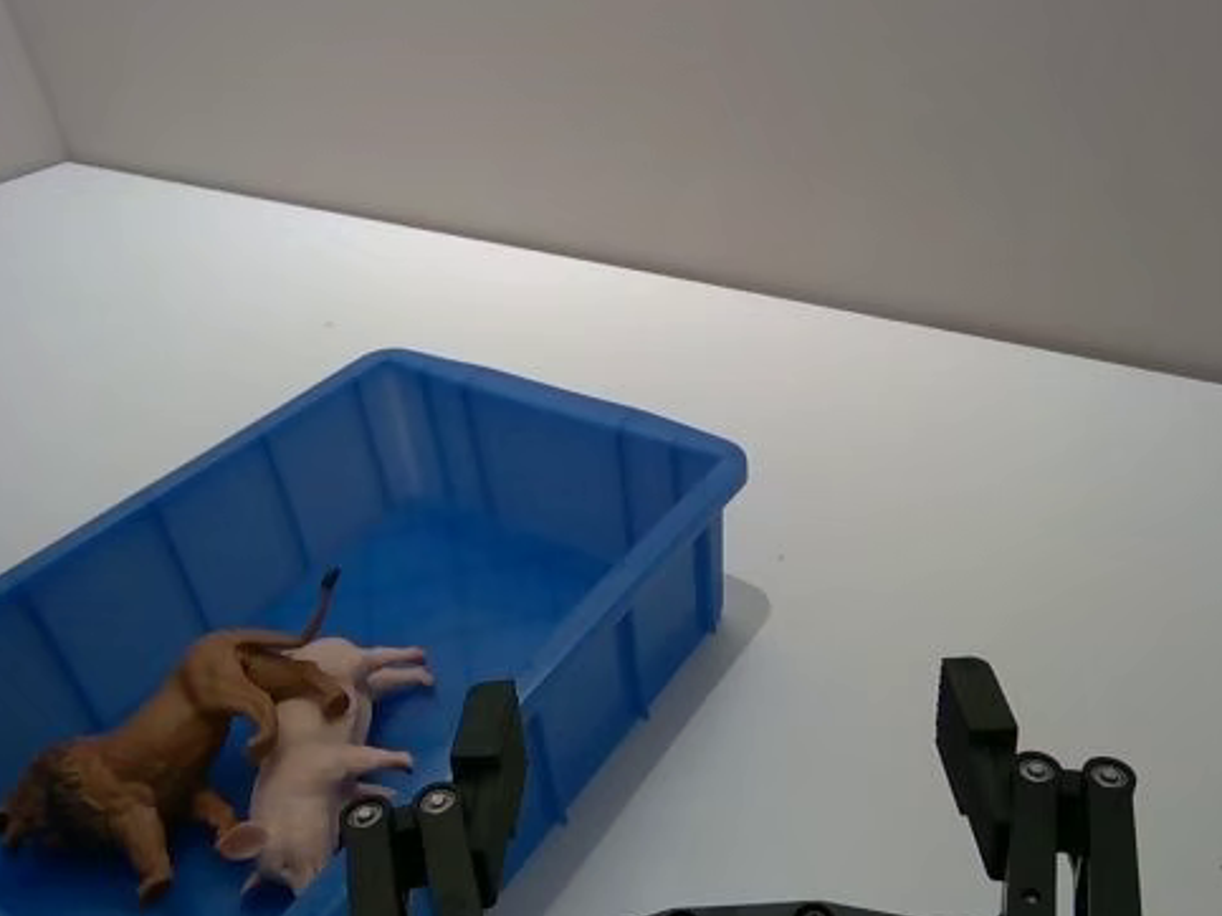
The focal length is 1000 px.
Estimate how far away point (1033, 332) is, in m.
0.539
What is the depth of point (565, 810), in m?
0.306
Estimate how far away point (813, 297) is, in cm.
59.1
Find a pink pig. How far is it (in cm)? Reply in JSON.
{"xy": [320, 760], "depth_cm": 29.0}
